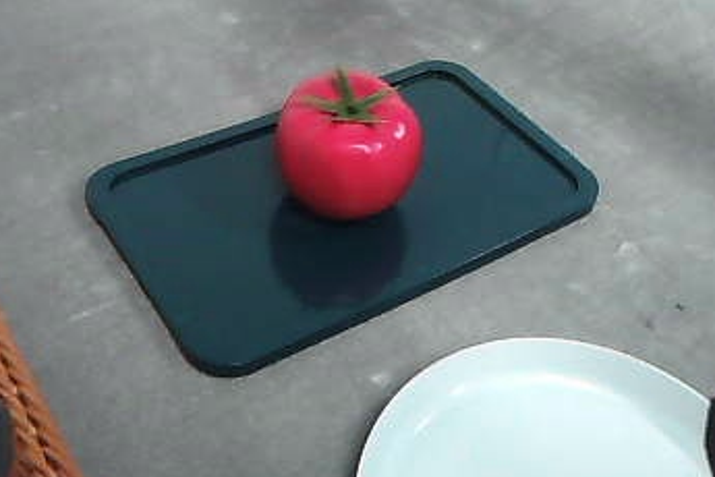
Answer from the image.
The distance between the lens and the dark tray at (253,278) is 0.488 m.
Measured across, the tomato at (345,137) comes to 0.078 m.
